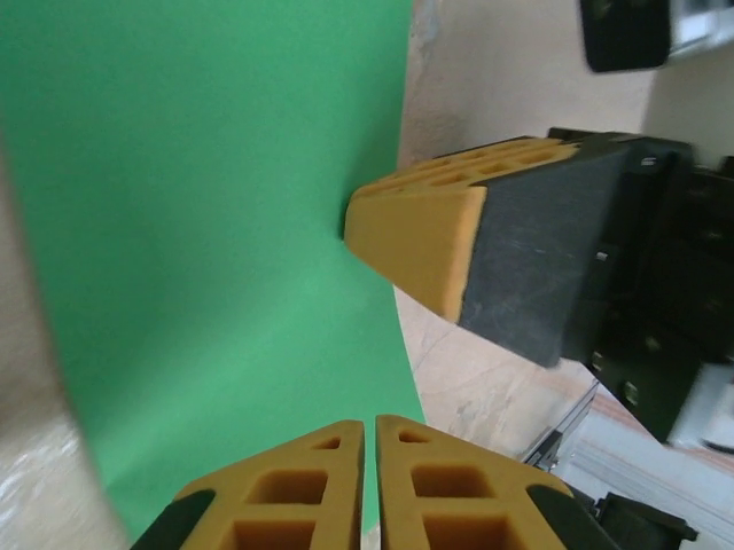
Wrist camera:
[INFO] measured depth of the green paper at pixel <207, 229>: 9.6 cm
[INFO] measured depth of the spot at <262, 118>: 9.8 cm
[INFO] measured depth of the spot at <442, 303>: 11.1 cm
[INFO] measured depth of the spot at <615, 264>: 11.9 cm
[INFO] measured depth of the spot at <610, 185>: 10.5 cm
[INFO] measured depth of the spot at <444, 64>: 14.0 cm
